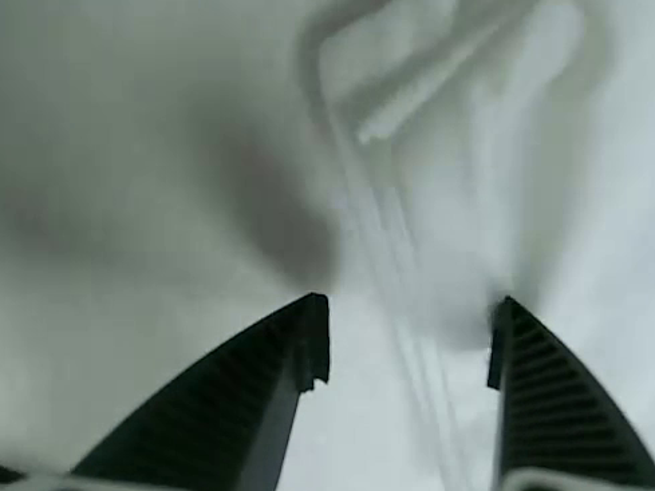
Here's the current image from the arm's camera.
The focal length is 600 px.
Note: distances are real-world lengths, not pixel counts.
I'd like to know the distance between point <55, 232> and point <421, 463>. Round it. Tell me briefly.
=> Estimated: 4 in.
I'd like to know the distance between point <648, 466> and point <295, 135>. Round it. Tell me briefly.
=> Estimated: 3 in.
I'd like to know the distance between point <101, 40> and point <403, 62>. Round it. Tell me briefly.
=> Estimated: 2 in.
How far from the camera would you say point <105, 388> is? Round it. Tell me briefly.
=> Roughly 6 in.
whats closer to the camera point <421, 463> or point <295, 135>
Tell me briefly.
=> Point <295, 135> is nearer the lens.
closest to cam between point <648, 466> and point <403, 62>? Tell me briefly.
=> The nearer one is point <648, 466>.
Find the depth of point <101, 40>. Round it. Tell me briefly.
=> About 4 in.
